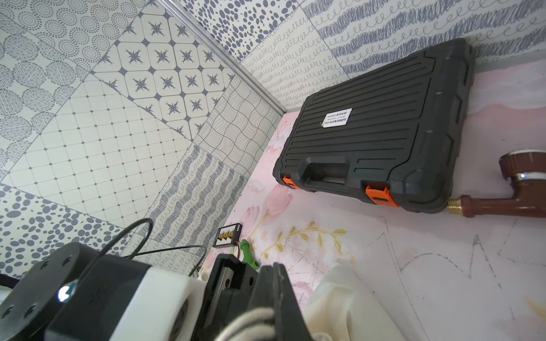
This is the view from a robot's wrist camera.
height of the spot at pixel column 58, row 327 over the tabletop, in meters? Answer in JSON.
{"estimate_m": 0.339}
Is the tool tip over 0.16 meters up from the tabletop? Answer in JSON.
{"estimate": true}
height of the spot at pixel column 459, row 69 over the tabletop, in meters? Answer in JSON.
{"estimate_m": 0.070}
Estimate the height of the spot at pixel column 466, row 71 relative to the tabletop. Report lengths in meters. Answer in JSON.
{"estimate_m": 0.053}
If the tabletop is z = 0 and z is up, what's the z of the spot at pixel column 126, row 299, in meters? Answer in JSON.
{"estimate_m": 0.324}
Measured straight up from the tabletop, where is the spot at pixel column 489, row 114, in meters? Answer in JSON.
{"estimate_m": 0.000}
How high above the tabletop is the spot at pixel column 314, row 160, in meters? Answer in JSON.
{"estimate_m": 0.074}
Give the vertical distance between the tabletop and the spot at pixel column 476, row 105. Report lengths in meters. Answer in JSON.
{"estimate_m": 0.000}
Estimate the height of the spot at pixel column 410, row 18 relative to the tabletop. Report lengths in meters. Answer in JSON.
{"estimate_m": 0.122}
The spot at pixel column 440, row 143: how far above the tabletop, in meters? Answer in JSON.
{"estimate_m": 0.071}
